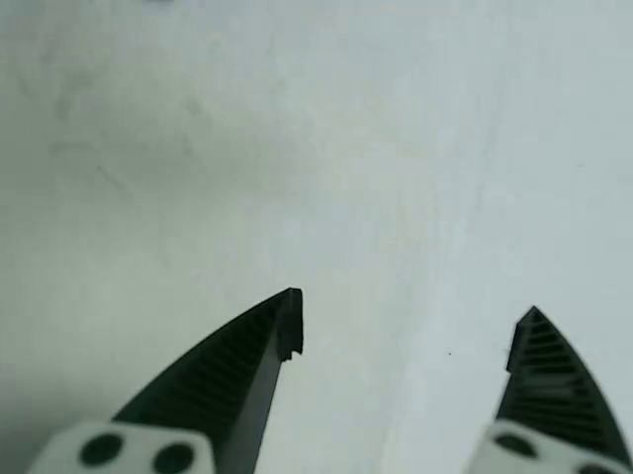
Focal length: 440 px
[request] Quick one: depth of the spot at pixel (378, 184)? Use centimeters.
[reply] 22.4
[request] Quick one: depth of the spot at pixel (288, 411)? Use centimeters.
[reply] 22.2
[request] Quick one: depth of the spot at pixel (433, 330)? Use centimeters.
[reply] 23.0
[request] Quick one: depth of the spot at pixel (427, 35)? Use centimeters.
[reply] 22.5
[request] Quick one: depth of the spot at pixel (148, 17)? Use centimeters.
[reply] 20.9
